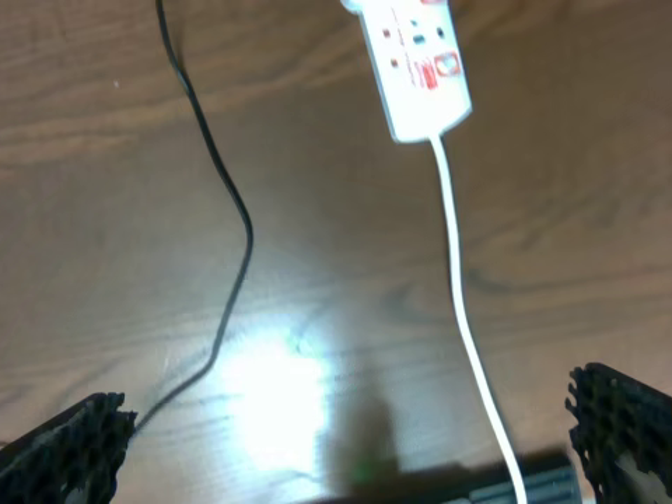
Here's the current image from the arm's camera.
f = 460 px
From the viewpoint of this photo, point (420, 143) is 37.9cm away.
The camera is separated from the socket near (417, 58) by 34.2cm.
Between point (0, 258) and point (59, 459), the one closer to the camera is point (59, 459).
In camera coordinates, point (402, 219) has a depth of 39.1cm.
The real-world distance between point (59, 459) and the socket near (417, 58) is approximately 33.9cm.
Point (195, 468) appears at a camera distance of 42.7cm.
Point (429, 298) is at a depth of 40.5cm.
